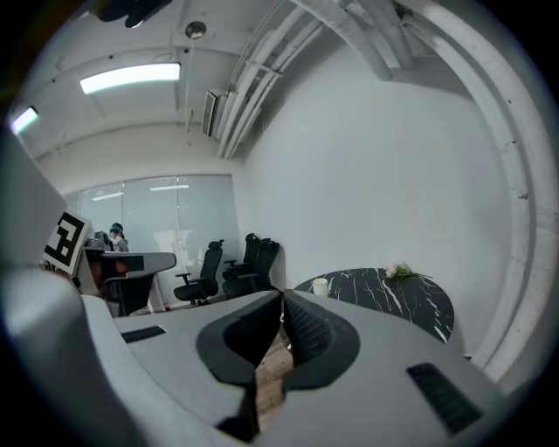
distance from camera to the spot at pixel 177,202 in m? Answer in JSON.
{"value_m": 2.24}

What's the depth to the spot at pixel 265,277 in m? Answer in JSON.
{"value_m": 1.85}

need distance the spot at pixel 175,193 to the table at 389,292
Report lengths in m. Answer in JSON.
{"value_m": 3.34}

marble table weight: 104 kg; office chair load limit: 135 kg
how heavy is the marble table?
104 kg

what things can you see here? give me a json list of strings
["gripper", "black marble table", "light-colored cup", "green plant", "black office chairs", "desk", "person", "black and white square marker", "ceiling lights", "pipes", "glass panels"]

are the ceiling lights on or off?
switched on

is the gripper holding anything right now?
no, there's nothing between its fingers.

